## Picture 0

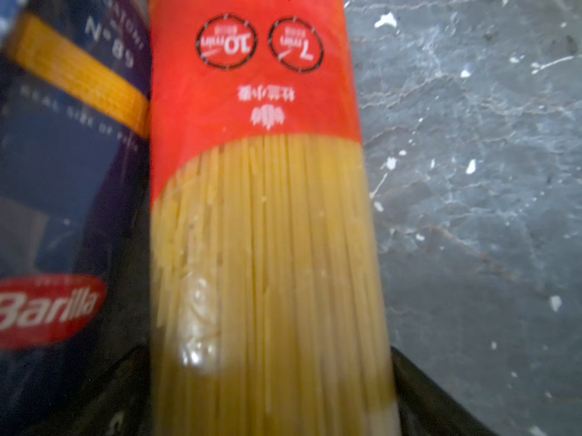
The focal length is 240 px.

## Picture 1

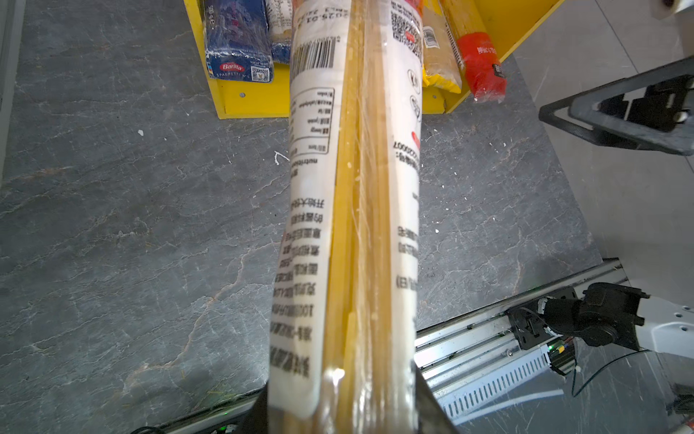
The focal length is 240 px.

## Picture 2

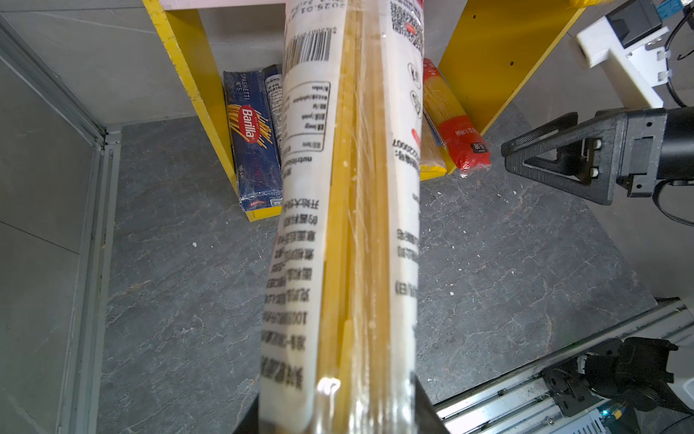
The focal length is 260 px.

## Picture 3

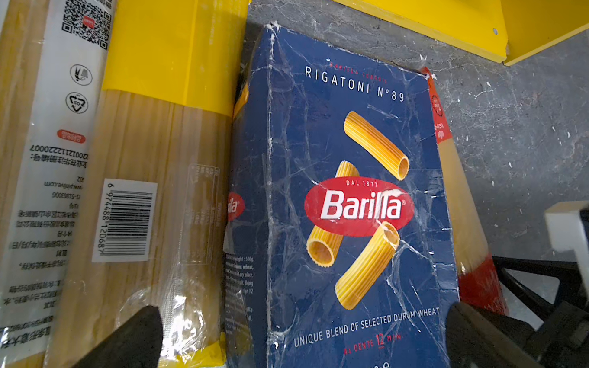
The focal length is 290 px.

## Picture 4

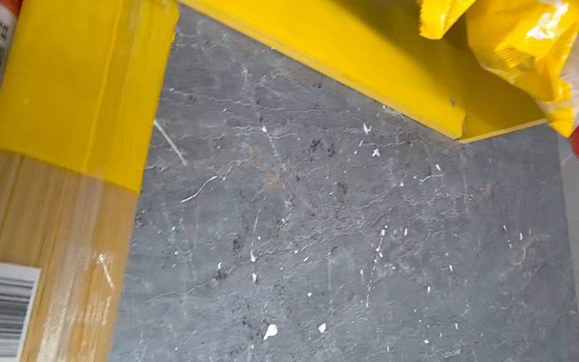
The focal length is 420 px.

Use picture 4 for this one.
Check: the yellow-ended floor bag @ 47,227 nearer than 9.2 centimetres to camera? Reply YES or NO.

NO

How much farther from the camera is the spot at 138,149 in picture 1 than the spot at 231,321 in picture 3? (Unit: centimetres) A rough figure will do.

20 centimetres

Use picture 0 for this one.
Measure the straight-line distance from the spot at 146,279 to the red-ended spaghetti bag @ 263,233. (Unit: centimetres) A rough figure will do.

approximately 6 centimetres

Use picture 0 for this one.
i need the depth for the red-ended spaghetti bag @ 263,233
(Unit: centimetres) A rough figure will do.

approximately 7 centimetres

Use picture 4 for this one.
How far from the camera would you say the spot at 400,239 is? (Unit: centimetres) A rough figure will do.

approximately 42 centimetres

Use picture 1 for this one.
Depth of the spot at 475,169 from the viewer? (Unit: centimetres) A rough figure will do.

approximately 57 centimetres

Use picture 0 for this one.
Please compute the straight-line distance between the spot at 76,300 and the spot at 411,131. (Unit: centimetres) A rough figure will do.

approximately 14 centimetres

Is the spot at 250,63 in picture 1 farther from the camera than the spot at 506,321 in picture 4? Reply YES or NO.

NO

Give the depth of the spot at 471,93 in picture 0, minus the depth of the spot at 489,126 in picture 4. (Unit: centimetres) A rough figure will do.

-38 centimetres

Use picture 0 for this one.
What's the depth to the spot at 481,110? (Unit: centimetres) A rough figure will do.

approximately 13 centimetres

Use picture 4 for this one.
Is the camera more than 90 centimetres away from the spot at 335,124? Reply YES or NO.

NO

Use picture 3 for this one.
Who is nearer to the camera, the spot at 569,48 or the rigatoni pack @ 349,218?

the rigatoni pack @ 349,218

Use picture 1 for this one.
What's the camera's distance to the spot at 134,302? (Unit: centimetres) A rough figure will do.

approximately 32 centimetres

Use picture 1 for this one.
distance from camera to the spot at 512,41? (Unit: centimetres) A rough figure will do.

approximately 43 centimetres

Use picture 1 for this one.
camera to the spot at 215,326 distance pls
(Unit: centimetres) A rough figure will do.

approximately 34 centimetres

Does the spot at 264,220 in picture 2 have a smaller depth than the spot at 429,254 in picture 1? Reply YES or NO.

NO

